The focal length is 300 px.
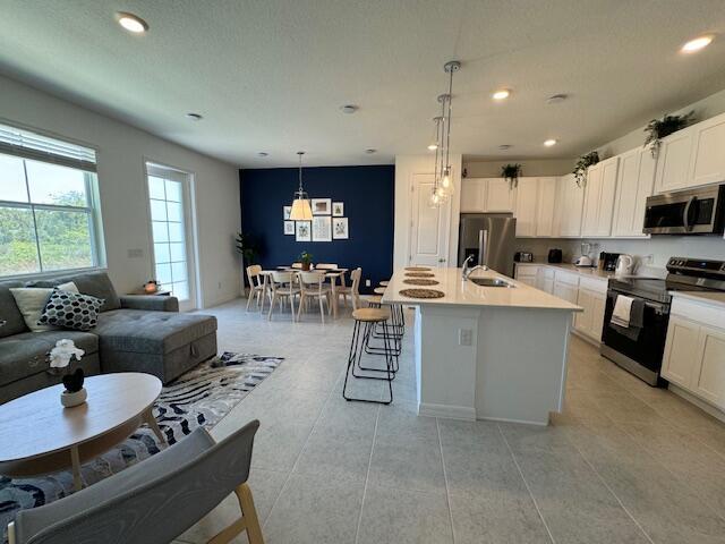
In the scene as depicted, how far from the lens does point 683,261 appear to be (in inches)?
114

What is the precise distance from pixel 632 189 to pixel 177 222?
248 inches

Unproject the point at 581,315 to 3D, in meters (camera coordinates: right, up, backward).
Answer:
(2.76, -0.55, -3.74)

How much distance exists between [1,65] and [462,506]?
15.0 ft

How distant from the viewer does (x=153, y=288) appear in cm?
393

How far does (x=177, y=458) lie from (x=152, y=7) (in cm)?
246

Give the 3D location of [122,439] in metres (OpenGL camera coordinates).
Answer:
(-1.27, -0.89, -1.57)

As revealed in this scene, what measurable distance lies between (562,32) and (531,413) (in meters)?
2.58

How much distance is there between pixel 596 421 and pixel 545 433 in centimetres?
47

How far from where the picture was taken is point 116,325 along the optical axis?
105 inches

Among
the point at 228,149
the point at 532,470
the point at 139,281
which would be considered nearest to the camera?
the point at 532,470

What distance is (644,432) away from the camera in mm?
2006

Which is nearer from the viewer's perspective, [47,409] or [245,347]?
[47,409]

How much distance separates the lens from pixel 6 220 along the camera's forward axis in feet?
8.84

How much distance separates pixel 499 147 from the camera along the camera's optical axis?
446 centimetres

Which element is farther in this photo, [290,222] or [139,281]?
[290,222]

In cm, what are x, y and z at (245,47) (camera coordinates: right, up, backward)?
(-85, 163, -215)

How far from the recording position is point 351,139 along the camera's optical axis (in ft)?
14.0

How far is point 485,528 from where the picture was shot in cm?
134

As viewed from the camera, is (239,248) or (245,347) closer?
(245,347)

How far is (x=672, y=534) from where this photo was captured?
1317mm

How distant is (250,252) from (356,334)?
4.17 metres

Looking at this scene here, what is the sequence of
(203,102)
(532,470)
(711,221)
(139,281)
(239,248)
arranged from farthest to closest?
(239,248)
(139,281)
(203,102)
(711,221)
(532,470)
